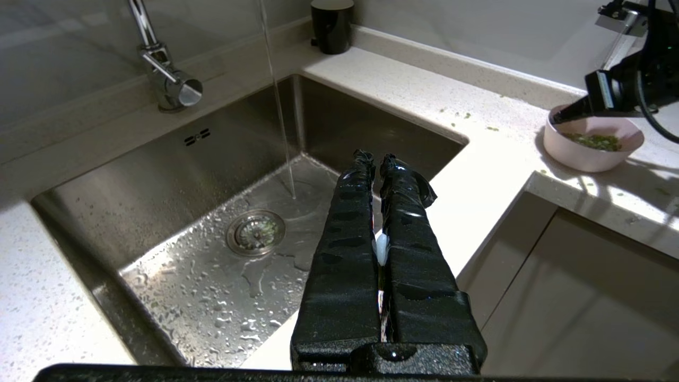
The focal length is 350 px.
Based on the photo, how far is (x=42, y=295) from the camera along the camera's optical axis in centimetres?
35.5

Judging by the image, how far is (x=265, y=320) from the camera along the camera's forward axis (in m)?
0.552

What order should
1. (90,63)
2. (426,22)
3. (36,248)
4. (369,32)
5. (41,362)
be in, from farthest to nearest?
(369,32)
(426,22)
(90,63)
(36,248)
(41,362)

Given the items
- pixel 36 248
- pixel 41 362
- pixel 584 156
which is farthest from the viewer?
pixel 584 156

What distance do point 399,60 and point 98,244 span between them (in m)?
0.665

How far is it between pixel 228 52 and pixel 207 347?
55.4cm

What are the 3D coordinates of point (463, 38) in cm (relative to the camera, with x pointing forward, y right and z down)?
(63.8, 22.5, -29.7)

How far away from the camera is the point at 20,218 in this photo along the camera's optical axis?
0.437 m

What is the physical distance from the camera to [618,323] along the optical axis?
55.2 centimetres

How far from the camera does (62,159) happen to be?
20.31 inches

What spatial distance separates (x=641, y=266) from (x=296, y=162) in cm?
65.7

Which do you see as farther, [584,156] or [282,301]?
[282,301]

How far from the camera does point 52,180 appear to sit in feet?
1.600

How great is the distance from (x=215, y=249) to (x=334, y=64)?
0.451 m

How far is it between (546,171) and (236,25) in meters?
0.624

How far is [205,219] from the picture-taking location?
2.300ft

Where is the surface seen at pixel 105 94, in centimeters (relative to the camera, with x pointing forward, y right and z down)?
(56.6, -39.5, -17.4)

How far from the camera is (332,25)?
717 millimetres

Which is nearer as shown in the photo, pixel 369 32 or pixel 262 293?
pixel 262 293

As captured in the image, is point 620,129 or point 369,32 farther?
point 369,32

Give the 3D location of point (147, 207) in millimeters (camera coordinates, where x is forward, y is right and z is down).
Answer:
(599, -341, 15)

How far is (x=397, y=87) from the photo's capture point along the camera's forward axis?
2.168 ft

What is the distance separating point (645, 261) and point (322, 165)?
60.3 cm
